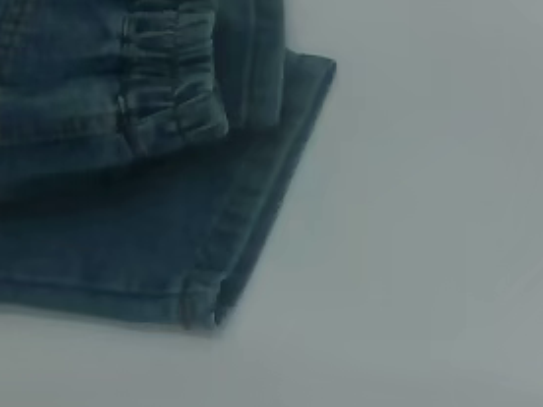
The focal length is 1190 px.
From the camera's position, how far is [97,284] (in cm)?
52.0

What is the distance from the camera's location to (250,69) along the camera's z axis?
1.952 ft

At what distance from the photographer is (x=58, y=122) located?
0.519m

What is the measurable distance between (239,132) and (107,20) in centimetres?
8.3

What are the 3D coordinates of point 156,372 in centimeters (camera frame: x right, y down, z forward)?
(-4.9, 7.2, 50.3)

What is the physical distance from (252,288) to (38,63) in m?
0.148

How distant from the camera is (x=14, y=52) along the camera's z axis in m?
0.566

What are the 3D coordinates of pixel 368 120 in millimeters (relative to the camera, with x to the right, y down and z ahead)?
(49, -42, 604)

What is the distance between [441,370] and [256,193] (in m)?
0.120

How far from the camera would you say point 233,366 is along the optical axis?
0.506 metres

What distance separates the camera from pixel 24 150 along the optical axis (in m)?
0.520

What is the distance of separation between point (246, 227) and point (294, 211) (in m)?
0.031

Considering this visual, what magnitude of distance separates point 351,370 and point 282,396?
0.032 metres

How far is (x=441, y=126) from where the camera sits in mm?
602

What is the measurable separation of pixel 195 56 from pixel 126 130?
0.055 m

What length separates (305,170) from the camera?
581 millimetres

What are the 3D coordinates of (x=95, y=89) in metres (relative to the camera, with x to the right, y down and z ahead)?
(-0.079, -0.051, 0.533)

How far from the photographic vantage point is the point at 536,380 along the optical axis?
0.505 metres
